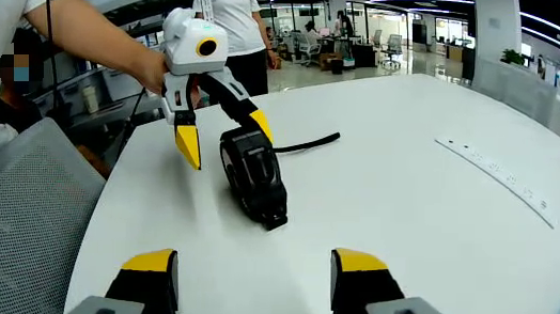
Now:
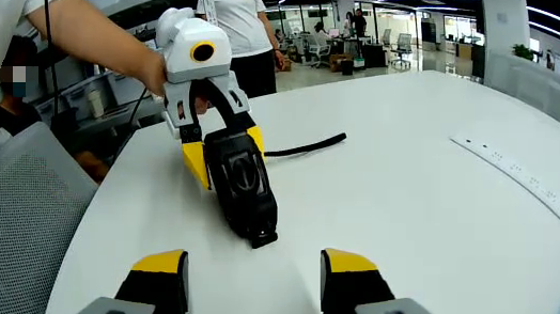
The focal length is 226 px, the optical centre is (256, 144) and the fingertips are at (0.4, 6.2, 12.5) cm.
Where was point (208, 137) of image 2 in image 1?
[226, 134]
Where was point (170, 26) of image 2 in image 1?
[177, 23]
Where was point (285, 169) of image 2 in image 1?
[286, 164]
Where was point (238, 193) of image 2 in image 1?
[256, 182]
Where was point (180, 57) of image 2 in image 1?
[186, 51]
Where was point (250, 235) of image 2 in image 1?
[265, 219]
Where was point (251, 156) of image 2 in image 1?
[267, 151]
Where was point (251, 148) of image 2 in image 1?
[267, 145]
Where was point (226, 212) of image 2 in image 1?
[241, 199]
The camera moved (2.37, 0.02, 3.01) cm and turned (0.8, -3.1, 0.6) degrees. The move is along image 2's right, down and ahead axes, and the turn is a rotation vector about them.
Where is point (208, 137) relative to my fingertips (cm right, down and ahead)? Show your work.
Match in image 1: (226, 134)
Lens distortion: small
Without the rotation = (226, 134) rotated by (-0.8, 3.1, -0.6) degrees = (238, 137)
Disparity in x = 238 - 208 = 30 px
Pixels from centre = 238 - 256 = -18 px
Depth = (focal length * move right - pixels from centre * move ahead) / disparity = (226 * 2.37 - (-18) * 3.01) / 30 = (535.62 - (-54.18)) / 30 = 589.8 / 30 = 19.7 cm
Right of the camera = (x - centre x) * depth / focal length = (208 - 256) * 19.7 / 226 = -4.2 cm
Down from the camera = (y - centre y) * depth / focal length = (137 - 144) * 19.7 / 226 = -0.6 cm
Offset = (right, down, depth) - fingertips = (-4.2, -0.6, 19.7) - (0.4, 6.2, 12.5) = (-4.6, -6.8, 7.2) cm
Would the fingertips close on that exact spot? no
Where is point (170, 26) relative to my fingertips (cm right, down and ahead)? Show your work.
Match in image 1: (177, 23)
Lens distortion: too large to triangulate
Estimated depth: about 20.9 cm
Right of the camera: about -9.3 cm
Down from the camera: about -12.9 cm
Offset = (right, down, depth) - fingertips = (-9.3, -12.9, 20.9) - (0.4, 6.2, 12.5) = (-9.7, -19.1, 8.4) cm
Would the fingertips close on that exact spot? no
